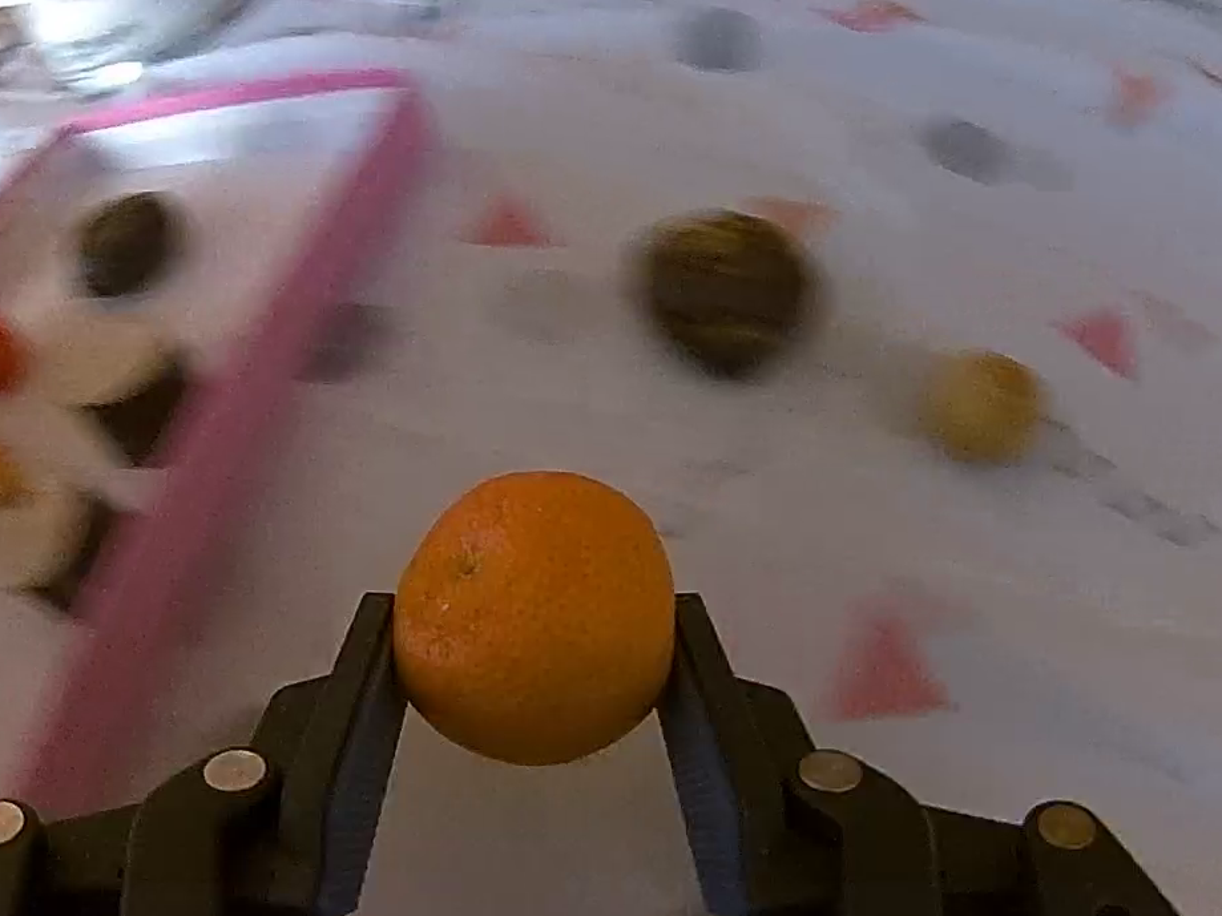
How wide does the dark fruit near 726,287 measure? 4.6 centimeters.
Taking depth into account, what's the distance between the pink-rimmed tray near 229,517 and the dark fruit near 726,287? 13.5 centimeters.
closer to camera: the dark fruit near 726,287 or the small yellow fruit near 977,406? The small yellow fruit.
